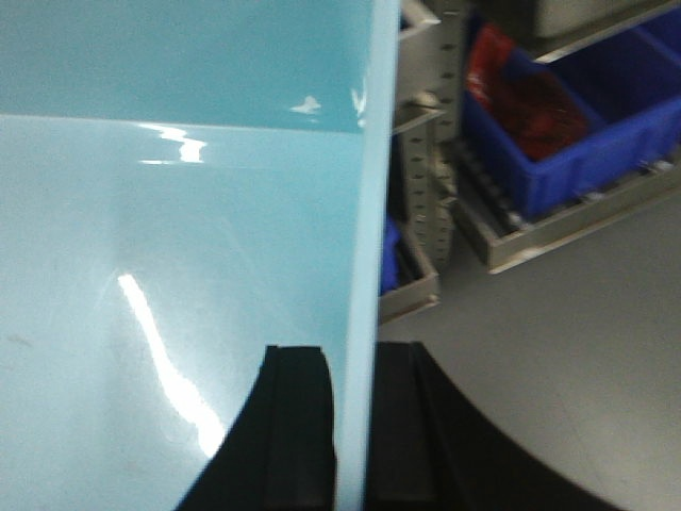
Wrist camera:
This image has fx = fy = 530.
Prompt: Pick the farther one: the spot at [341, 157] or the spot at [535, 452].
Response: spot at [535, 452]

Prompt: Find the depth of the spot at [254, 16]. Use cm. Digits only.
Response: 22.0

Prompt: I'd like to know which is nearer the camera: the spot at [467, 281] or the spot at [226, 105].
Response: spot at [226, 105]

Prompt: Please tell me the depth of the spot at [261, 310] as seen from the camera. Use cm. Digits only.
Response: 21.1

